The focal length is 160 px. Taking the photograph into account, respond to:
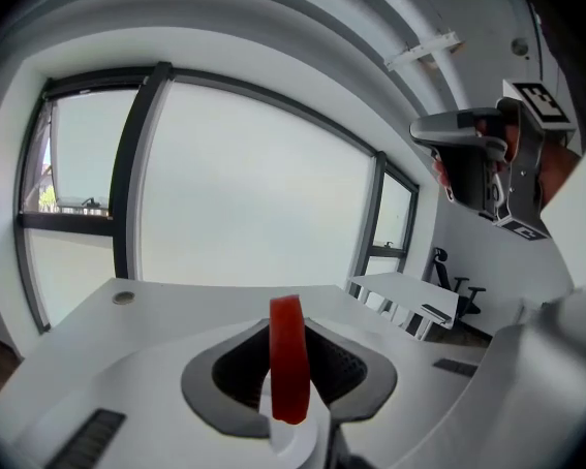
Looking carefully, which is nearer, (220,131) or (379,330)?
(379,330)

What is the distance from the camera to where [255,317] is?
376 millimetres

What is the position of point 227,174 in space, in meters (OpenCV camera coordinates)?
(-0.349, -0.332, 0.782)

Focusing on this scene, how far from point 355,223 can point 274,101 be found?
3.604ft

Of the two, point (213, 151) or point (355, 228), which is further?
point (355, 228)

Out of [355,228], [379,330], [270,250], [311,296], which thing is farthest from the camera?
[355,228]

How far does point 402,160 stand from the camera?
125.2cm

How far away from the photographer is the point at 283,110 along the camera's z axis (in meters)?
0.857

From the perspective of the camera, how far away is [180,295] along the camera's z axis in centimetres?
37.6

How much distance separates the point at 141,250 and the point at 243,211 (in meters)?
0.599

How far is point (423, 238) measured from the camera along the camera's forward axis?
162.9 centimetres

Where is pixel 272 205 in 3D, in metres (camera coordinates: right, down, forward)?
(-0.125, -0.180, 0.936)

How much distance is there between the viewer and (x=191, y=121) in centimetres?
63.5

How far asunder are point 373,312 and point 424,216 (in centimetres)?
182.4

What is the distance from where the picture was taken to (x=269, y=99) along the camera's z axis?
772 mm

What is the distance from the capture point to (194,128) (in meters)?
0.652

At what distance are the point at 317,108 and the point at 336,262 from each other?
45.67 inches
